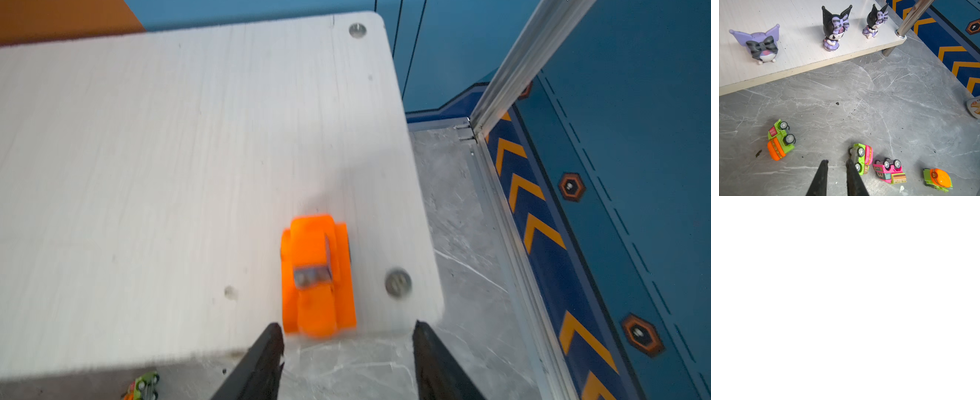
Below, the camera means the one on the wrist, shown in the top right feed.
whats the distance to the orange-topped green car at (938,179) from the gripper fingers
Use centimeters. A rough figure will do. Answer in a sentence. Right now, the orange-topped green car at (938,179) is 23 cm from the gripper tips.
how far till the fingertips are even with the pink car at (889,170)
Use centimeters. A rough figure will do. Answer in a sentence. Along the tool axis, the pink car at (889,170) sits beyond the tool tip by 6 cm.
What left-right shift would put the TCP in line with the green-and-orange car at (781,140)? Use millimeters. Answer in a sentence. The side offset from the fingertips to the green-and-orange car at (781,140) works out to 82 mm left.
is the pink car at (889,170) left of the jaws no
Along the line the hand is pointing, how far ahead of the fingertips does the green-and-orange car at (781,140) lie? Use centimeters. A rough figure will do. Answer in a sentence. For the fingertips to be even with the green-and-orange car at (781,140), the arm must advance 7 cm.
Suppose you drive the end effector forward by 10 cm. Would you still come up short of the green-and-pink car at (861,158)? no
